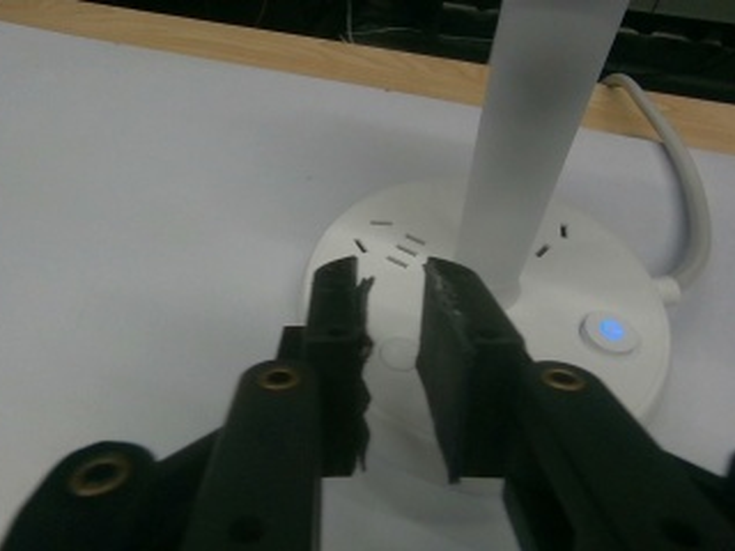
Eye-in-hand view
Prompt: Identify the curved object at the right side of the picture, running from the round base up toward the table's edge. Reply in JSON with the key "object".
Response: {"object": "cable"}

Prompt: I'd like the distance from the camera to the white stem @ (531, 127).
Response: 11.3 centimeters

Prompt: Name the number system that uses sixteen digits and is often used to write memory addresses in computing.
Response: Hexadecimal

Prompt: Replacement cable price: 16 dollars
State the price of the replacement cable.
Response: The replacement cable costs 16 dollars.

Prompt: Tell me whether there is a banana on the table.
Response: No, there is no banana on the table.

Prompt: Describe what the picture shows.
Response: A dark two-fingered gripper is held over a round white base with an upright post, a glowing blue button and a cable, with several small dark pieces lying on the base, all on a pale tabletop with a wooden edge.

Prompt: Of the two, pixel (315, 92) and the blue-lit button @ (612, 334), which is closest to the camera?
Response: the blue-lit button @ (612, 334)

